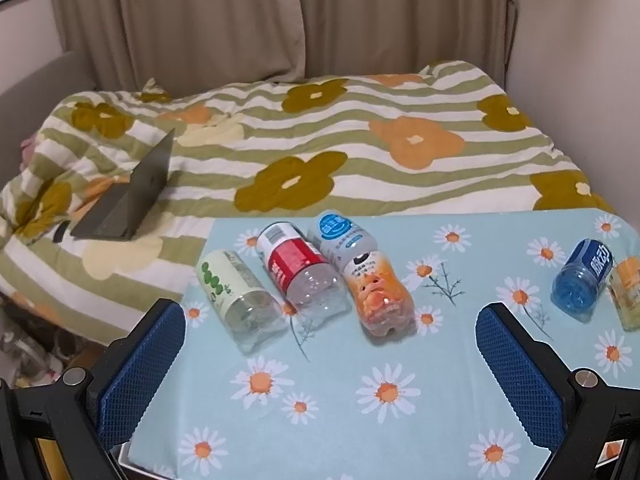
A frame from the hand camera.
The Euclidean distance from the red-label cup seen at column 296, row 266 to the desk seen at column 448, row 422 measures twenty-four centimetres.
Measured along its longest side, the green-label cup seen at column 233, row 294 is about twelve centimetres.
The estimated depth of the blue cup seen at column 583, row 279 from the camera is thirty-two centimetres.
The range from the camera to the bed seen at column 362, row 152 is ninety-three centimetres.
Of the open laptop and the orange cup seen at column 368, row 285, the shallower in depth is the orange cup.
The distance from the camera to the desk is twenty-eight centimetres.
